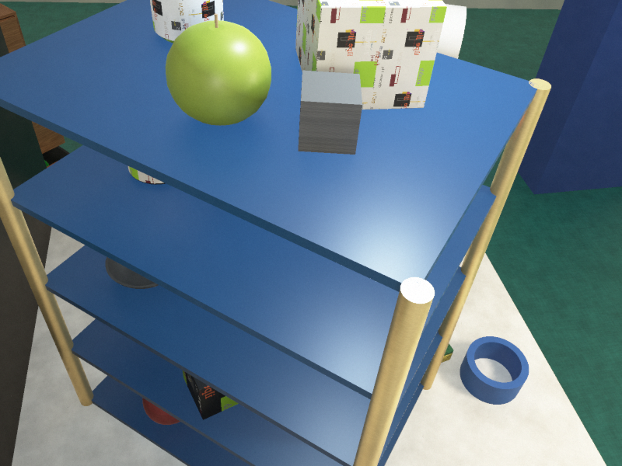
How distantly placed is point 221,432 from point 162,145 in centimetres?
41.0

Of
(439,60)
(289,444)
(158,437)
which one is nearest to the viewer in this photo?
(439,60)

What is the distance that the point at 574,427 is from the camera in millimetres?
903

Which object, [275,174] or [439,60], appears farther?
[439,60]

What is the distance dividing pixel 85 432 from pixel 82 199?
1.397ft

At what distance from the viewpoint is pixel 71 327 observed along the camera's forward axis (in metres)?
0.978

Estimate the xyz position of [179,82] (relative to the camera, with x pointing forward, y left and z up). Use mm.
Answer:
(428, 99, 112)

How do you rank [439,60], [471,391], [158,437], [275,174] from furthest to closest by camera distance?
[471,391]
[158,437]
[439,60]
[275,174]

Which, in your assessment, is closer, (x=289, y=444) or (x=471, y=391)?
(x=289, y=444)

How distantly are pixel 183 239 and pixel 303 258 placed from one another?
121 mm

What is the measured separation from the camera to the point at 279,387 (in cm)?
60.7

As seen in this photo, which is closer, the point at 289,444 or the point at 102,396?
the point at 289,444

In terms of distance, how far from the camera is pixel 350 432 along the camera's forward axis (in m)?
0.576

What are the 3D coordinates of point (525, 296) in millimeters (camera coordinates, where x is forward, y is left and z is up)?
(1983, -742, -220)

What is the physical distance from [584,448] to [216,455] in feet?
1.834

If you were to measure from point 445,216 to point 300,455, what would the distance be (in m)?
0.416

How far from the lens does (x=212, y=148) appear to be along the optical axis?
0.450 m

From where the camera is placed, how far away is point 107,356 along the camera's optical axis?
776mm

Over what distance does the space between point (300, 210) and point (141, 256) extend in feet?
0.697

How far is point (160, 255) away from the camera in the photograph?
548 mm

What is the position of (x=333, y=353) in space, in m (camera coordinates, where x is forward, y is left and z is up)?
(0.481, -0.019, -0.102)

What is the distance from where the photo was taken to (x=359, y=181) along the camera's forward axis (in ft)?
1.417

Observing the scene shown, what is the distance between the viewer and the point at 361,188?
42.6 cm
